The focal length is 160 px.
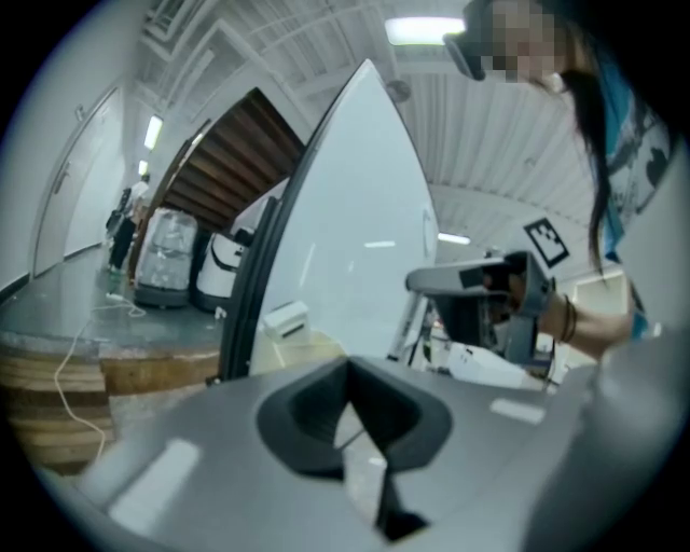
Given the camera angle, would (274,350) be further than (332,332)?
No

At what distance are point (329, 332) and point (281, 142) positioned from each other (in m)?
2.590

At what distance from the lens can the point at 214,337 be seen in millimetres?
1219

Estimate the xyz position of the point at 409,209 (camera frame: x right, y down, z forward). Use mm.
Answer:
(237, -253, 571)

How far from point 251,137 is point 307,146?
234.6cm

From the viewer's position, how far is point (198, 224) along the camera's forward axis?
216.9 centimetres

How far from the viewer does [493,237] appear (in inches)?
103.29

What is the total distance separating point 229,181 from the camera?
74.19 inches

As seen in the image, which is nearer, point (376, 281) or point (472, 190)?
point (376, 281)

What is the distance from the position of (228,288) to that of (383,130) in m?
2.325

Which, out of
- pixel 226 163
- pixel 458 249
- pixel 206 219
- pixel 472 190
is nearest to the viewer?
pixel 226 163

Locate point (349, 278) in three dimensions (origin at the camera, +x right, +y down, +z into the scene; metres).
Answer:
(0.007, 0.005, 0.344)

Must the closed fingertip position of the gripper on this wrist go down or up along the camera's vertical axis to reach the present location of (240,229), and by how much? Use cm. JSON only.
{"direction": "up", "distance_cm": 10.8}

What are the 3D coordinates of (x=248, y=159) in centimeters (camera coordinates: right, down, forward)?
(-133.6, -159.8, 173.1)

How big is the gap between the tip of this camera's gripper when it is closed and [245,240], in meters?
0.170

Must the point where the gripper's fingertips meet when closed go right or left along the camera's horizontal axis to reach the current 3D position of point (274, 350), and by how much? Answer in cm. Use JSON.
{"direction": "left", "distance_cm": 8.8}

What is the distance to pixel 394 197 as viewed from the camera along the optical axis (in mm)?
457

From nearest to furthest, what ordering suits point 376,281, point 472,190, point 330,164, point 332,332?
point 330,164
point 332,332
point 376,281
point 472,190

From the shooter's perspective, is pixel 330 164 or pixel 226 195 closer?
pixel 330 164

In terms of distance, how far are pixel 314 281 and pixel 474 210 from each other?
10.160 feet

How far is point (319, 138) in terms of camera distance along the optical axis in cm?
22.3

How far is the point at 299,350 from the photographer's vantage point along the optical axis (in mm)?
196

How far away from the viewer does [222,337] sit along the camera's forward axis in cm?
17.3

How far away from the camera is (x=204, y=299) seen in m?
1.631

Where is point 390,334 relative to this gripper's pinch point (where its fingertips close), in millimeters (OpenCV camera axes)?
(164, 175, 492)

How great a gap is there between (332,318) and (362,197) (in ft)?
0.876

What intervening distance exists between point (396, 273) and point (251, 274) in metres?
0.464
